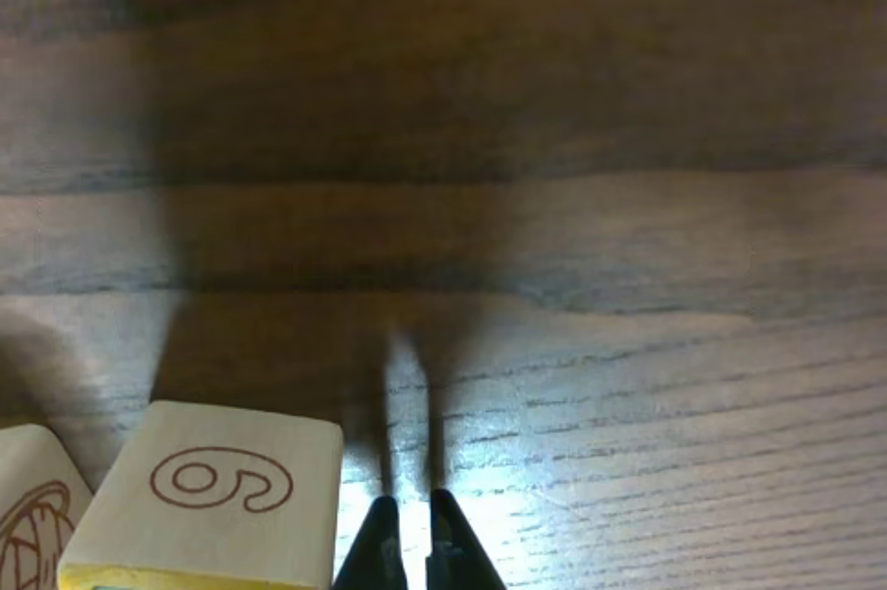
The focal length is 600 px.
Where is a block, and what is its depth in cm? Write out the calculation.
Position in the image: (197, 561)
Edges: (79, 526), (333, 546)
Apparent size = sqrt((333 - 79)**2 + (546 - 526)**2) = 255 px
Physical size ~ 3.1 cm
Distance = focal length * physical size / apparent size = 600 * 3.1 / 255 = 7.3 cm
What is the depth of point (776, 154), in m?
0.075
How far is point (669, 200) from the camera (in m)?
0.077
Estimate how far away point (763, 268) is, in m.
0.082
